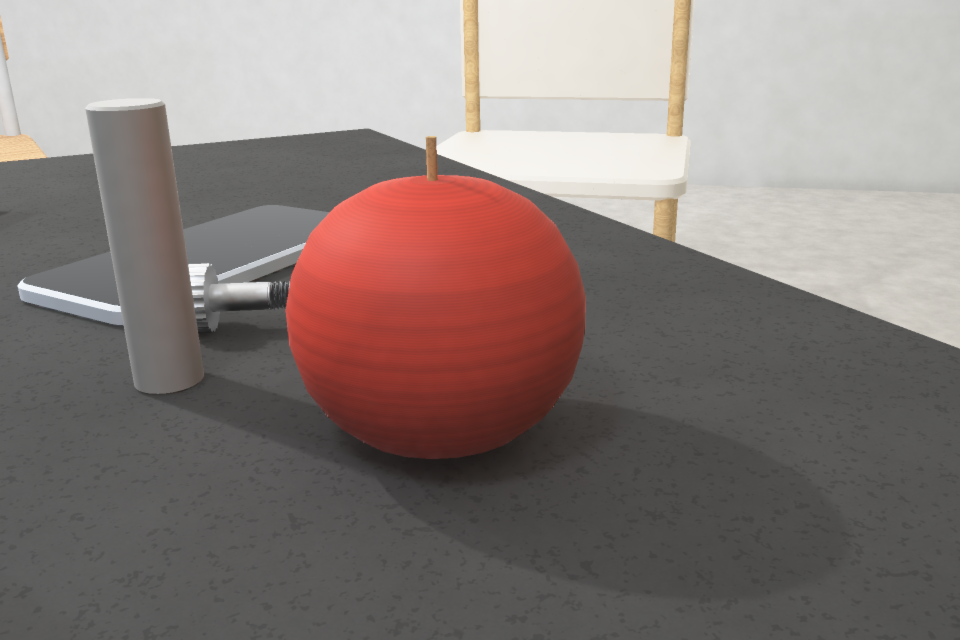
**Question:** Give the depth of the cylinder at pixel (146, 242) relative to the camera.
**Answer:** That's 24.1 cm.

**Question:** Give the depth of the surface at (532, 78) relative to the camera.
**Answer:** That's 161.8 cm.

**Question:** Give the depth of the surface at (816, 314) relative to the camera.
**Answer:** That's 31.1 cm.

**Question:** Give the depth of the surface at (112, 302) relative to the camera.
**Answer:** That's 31.1 cm.

